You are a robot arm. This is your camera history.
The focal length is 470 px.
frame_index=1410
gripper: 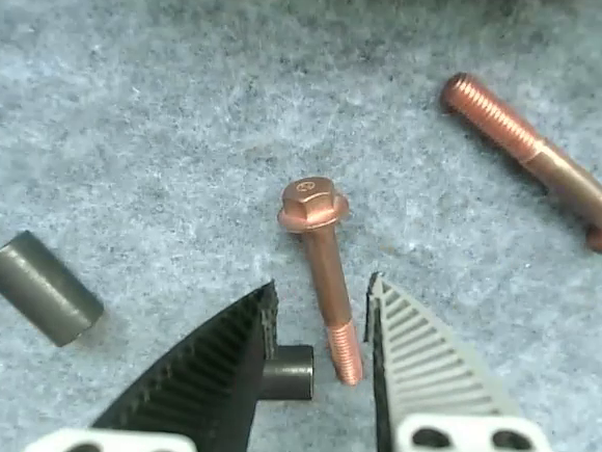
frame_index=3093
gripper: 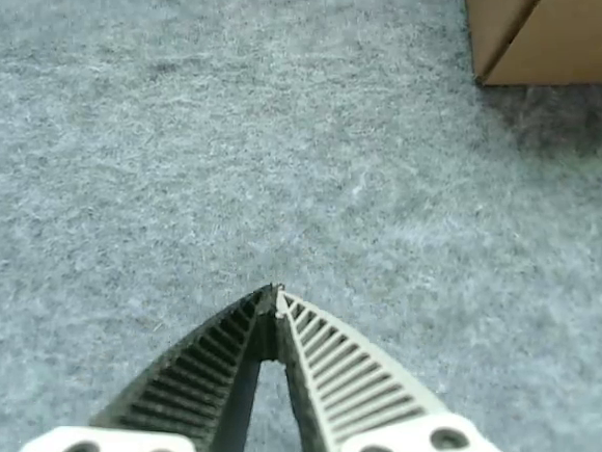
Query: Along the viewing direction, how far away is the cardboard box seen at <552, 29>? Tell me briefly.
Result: Looks like 14.7 centimeters.
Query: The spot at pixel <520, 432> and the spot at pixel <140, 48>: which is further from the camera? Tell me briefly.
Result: The spot at pixel <140, 48> is the farther one.
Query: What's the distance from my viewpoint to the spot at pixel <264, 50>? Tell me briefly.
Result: Approximately 18.6 centimeters.
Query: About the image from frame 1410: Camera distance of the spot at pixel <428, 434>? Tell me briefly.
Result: Estimated at 7.5 centimeters.
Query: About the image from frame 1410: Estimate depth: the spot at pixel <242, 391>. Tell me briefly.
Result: The camera is 10.0 centimeters from the spot at pixel <242, 391>.
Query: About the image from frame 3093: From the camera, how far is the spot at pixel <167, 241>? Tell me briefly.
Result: 16.1 centimeters from the camera.
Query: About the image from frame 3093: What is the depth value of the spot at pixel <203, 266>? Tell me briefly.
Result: Depth: 15.9 centimeters.
